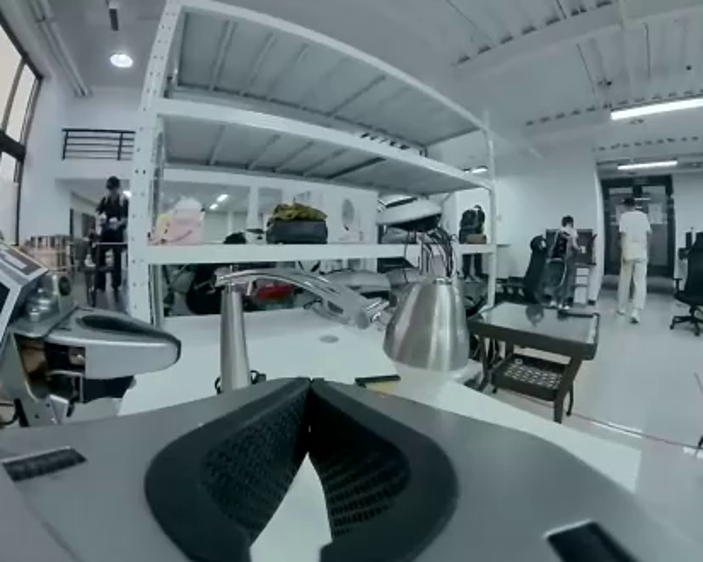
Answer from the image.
So how far away from us is the surface at (241, 152) in this picture? Reply in plain English.
Around 0.96 m.
If you measured from the camera, how much farther would the surface at (511, 397) be than the surface at (475, 395)? Reply in plain English.
About 1.15 m further away.
Which of the surface at (545, 161) and the surface at (405, 52) is at the greater distance from the camera? Reply in plain English.
The surface at (545, 161) is deeper.
How far is the surface at (364, 228) from where the picture was taken? Reply in plain English.
Estimated at 4.14 m.
Looking at this photo, what's the depth of the surface at (330, 113)? Reply in plain English.
Somewhere near 1.37 m.
